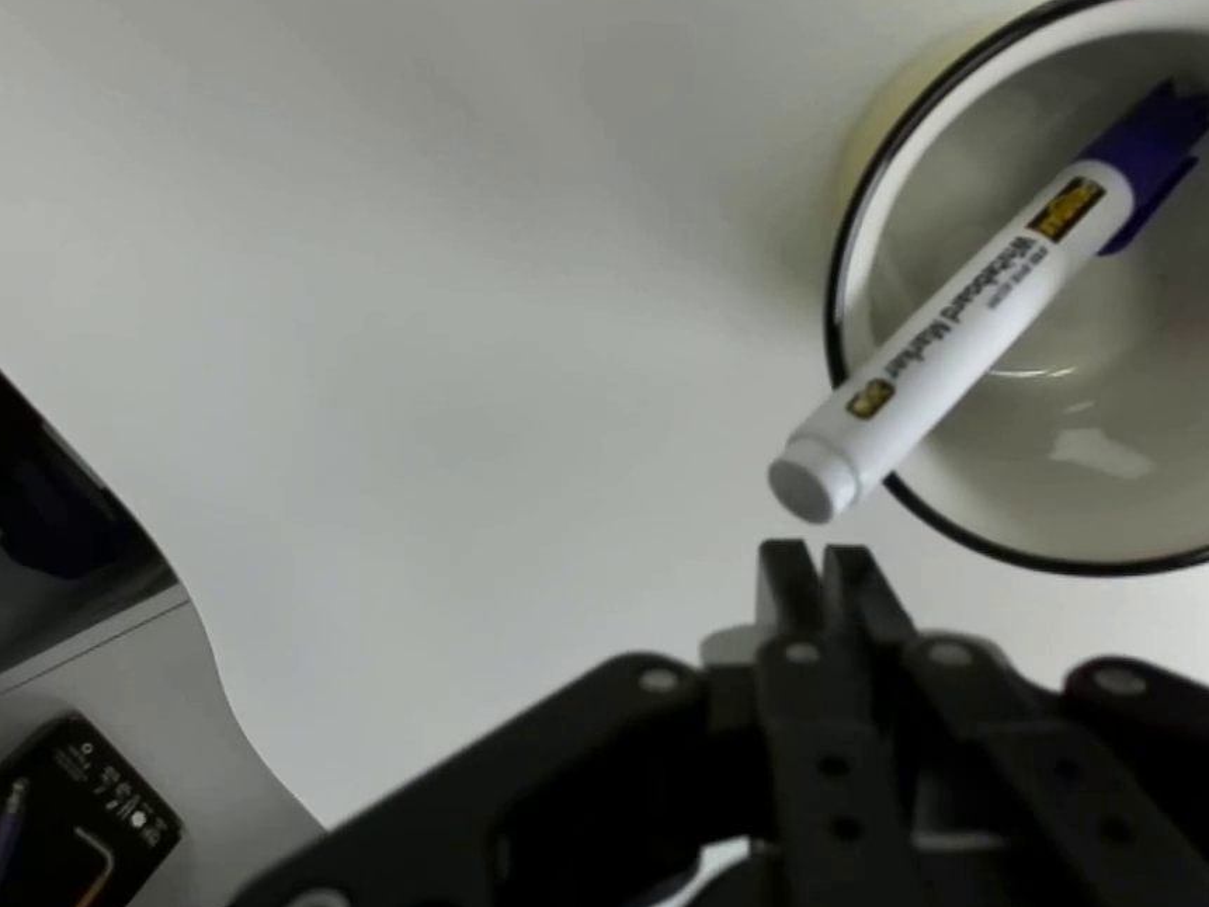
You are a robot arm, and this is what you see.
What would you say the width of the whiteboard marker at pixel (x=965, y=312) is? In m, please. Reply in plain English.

A gripper closing on the whiteboard marker at pixel (x=965, y=312) needs an opening of about 0.014 metres.

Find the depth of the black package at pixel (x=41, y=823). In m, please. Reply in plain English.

From the viewpoint of this photo, the black package at pixel (x=41, y=823) is 0.538 metres away.

